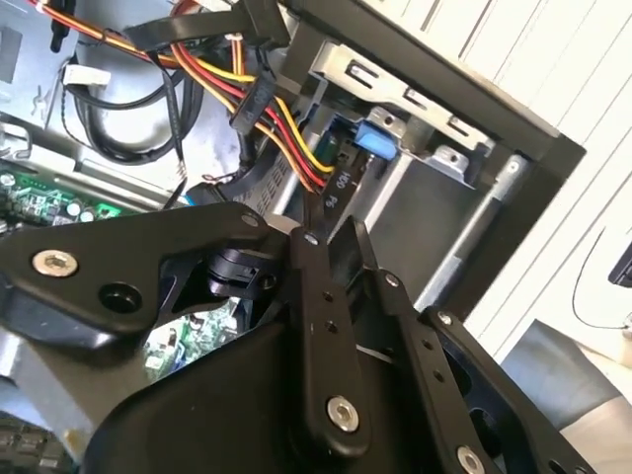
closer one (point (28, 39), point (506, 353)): Point (28, 39)
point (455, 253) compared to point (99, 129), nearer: Point (455, 253)
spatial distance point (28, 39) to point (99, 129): 79mm
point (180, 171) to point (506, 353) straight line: 437mm
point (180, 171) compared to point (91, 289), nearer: Point (91, 289)
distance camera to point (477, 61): 318mm
